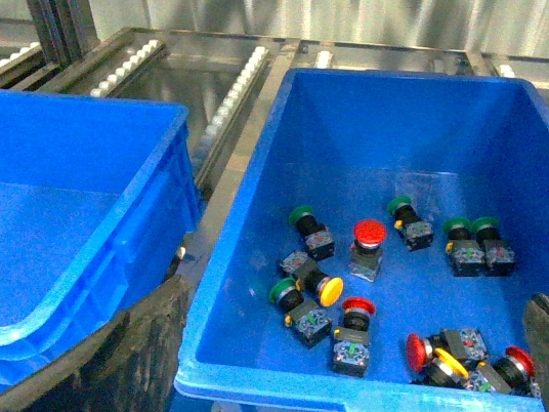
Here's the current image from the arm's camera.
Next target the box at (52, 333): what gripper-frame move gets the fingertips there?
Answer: left: 20.1 cm; down: 15.8 cm; forward: 13.1 cm
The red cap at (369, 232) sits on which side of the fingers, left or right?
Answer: right
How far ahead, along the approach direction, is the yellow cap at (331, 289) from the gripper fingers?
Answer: about 28.1 cm
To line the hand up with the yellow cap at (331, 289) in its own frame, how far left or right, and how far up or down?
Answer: right: 0.7 cm; down: 25.0 cm
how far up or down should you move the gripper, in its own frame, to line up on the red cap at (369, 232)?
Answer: down: 22.1 cm
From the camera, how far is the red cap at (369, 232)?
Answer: about 52.0 cm
